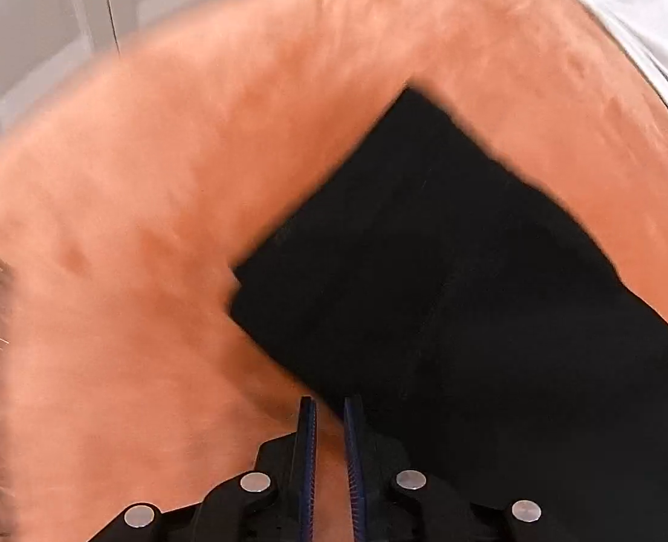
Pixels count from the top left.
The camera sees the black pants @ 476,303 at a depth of 168 millimetres.
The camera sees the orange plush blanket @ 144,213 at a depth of 152 millimetres.
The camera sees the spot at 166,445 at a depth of 126 millimetres.
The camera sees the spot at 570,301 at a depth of 186 millimetres.
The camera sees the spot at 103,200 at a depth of 149 millimetres.
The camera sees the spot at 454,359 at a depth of 156 millimetres.
